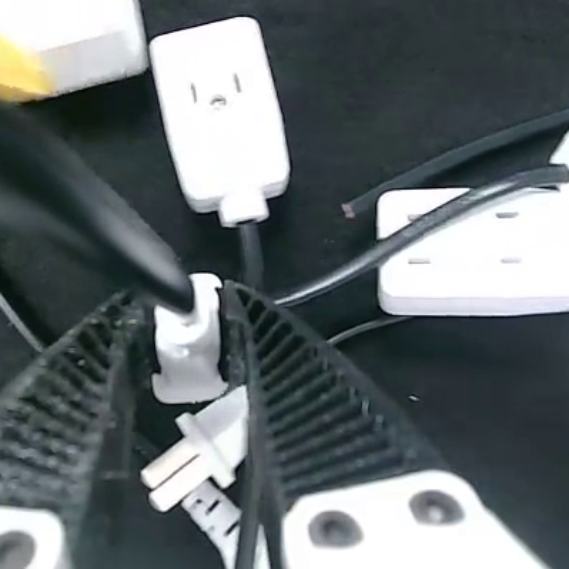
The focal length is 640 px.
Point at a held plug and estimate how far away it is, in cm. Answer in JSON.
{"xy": [187, 344], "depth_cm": 12.5}
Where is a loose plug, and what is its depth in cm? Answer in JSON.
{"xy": [201, 445], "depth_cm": 15.8}
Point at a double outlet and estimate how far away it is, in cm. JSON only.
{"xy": [491, 253], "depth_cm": 15.5}
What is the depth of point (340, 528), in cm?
7.8
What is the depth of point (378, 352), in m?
0.173
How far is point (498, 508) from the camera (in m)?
0.166
